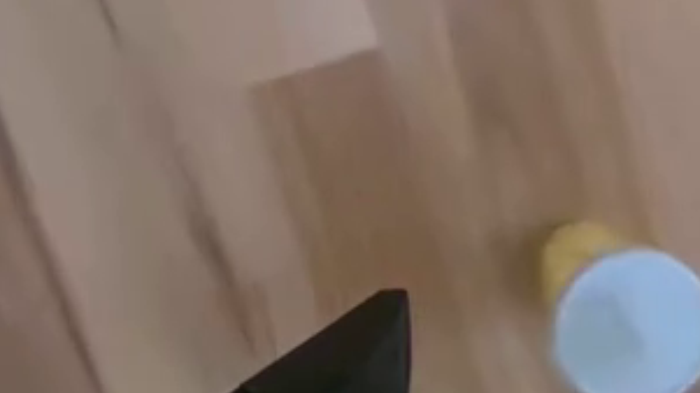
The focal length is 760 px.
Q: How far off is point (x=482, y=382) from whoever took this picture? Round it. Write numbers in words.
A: eighteen centimetres
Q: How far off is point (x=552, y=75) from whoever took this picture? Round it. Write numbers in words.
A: seventeen centimetres
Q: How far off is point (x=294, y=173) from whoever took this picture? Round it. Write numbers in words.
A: nineteen centimetres
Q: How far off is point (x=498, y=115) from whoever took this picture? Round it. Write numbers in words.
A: eighteen centimetres
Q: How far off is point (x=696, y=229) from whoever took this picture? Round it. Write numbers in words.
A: seventeen centimetres
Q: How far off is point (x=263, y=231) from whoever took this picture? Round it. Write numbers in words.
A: nineteen centimetres
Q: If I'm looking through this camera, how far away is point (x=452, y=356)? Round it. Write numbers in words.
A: eighteen centimetres
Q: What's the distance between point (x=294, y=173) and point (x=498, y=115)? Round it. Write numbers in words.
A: five centimetres
